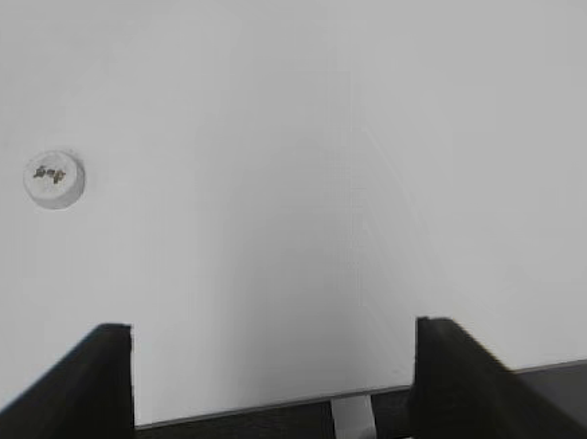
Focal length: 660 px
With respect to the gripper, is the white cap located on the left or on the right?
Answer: Left.
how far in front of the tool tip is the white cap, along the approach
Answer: Approximately 247 millimetres.
